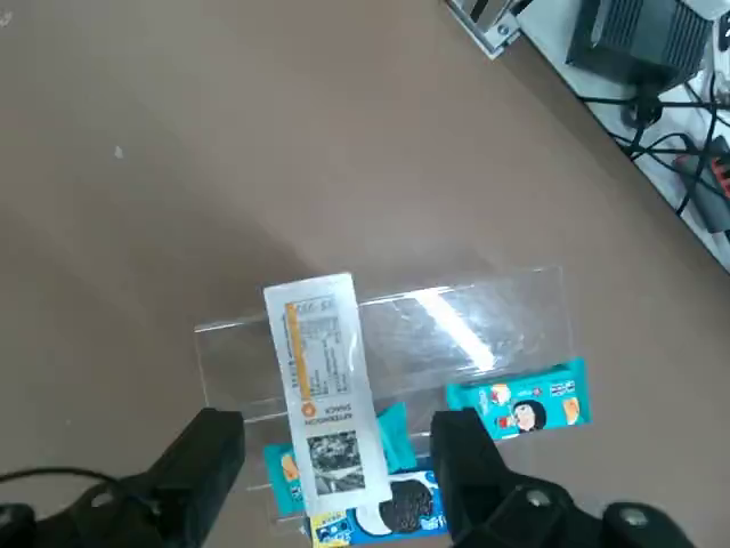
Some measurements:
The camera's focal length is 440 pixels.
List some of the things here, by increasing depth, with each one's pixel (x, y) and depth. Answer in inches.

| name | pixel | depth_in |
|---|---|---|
| white snack packet | [316, 333] | 6.9 |
| clear plastic box | [416, 343] | 13.6 |
| teal snack packet | [280, 460] | 14.2 |
| teal snack packet | [554, 397] | 14.5 |
| blue cookie packet | [415, 509] | 16.0 |
| black power adapter | [654, 46] | 17.5 |

